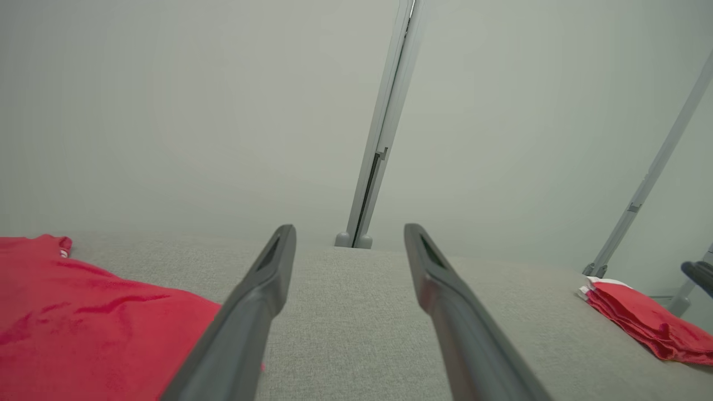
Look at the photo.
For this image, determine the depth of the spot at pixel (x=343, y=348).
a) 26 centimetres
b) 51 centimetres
a) 26 centimetres
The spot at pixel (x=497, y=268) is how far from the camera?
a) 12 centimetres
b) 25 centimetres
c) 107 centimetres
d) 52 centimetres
d) 52 centimetres
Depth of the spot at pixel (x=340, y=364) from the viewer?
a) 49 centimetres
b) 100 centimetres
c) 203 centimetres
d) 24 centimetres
d) 24 centimetres
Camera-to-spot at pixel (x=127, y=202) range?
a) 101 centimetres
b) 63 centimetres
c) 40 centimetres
b) 63 centimetres
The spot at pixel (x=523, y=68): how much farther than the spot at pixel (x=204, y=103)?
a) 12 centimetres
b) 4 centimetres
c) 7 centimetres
a) 12 centimetres
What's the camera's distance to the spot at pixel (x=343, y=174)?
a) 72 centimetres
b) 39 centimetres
a) 72 centimetres
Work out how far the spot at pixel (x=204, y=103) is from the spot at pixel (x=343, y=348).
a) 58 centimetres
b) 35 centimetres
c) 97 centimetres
a) 58 centimetres
